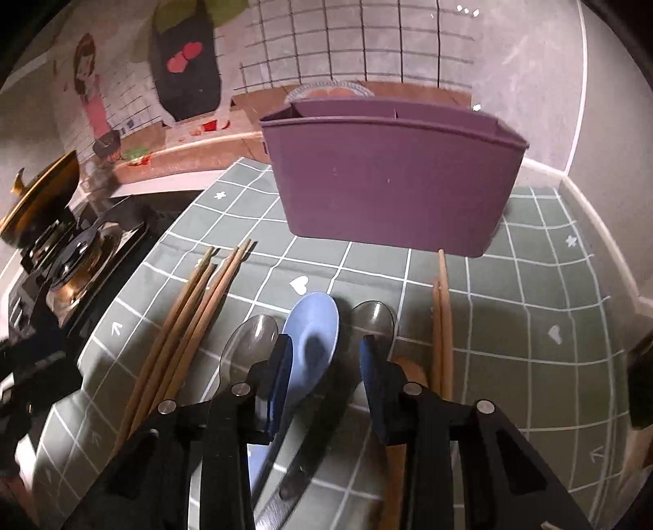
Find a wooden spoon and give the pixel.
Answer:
(408, 371)

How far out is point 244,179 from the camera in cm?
29.8

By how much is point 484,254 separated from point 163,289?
28.3 centimetres

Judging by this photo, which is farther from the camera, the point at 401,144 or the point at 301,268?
the point at 301,268

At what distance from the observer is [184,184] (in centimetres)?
34.8

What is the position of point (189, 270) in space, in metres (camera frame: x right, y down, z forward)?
(-0.124, -0.006, 0.206)

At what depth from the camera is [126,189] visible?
43.2 centimetres

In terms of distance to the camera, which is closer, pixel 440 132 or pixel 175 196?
pixel 440 132

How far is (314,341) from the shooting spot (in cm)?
13.4

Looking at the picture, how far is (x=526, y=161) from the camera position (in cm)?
20.4

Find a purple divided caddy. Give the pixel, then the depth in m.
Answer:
(392,179), 0.157 m

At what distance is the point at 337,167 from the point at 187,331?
0.157 m

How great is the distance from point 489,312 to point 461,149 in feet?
0.365

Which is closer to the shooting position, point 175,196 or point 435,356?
point 435,356

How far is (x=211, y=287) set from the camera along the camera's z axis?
0.186m

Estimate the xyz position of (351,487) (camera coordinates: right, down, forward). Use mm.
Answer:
(13, 105, 92)

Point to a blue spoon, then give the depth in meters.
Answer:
[312,343], 0.134 meters

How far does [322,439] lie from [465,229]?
0.563ft

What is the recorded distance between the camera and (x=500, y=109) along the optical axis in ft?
0.590

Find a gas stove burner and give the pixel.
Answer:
(69,261)

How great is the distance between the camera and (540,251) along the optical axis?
6.72 inches
